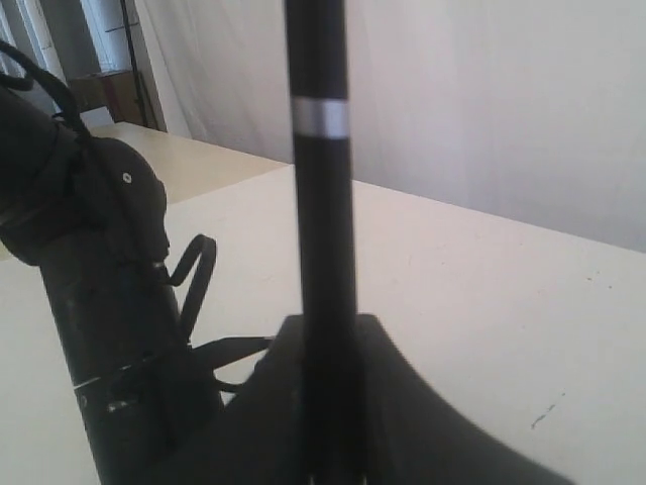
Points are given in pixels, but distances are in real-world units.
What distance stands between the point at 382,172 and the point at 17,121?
2.641 feet

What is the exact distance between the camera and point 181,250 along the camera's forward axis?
27.58 inches

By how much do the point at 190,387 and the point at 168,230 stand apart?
1.919 feet

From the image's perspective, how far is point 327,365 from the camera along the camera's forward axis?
0.091 metres

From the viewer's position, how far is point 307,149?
3.30 inches

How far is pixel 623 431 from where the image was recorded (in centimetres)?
31.3

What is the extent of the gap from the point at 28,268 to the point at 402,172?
634 mm

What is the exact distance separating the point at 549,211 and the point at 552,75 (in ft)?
0.609

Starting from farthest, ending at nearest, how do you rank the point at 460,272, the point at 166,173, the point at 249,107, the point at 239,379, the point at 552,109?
the point at 249,107
the point at 166,173
the point at 552,109
the point at 460,272
the point at 239,379

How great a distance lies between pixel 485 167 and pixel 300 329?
0.706m

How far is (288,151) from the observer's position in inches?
50.81

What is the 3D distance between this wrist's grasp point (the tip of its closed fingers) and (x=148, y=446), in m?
0.140

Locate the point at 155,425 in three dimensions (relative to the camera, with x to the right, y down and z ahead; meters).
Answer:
(-0.073, 0.090, 0.220)

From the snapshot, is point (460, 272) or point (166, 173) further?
point (166, 173)

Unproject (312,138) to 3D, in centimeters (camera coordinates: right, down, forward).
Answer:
(-0.2, -1.4, 8.3)

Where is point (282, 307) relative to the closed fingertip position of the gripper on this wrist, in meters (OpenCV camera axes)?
(-0.043, 0.056, 0.395)

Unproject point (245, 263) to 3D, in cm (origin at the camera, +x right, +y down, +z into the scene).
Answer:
(-9.6, 5.4, 62.9)

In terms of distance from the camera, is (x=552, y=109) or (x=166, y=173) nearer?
(x=552, y=109)

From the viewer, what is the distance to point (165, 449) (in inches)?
8.60

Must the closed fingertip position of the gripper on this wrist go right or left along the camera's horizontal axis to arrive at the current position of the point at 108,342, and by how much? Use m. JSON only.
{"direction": "left", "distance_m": 0.099}

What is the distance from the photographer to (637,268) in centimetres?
47.9

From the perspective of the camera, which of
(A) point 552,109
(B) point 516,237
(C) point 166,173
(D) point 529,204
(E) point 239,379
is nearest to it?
(E) point 239,379

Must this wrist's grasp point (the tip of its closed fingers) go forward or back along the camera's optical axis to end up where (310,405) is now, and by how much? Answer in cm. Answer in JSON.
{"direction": "back", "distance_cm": 2.8}

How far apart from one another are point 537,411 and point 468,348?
0.261ft

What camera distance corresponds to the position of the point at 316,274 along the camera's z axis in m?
0.088

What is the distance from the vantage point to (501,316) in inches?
17.40

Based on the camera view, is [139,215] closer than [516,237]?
Yes
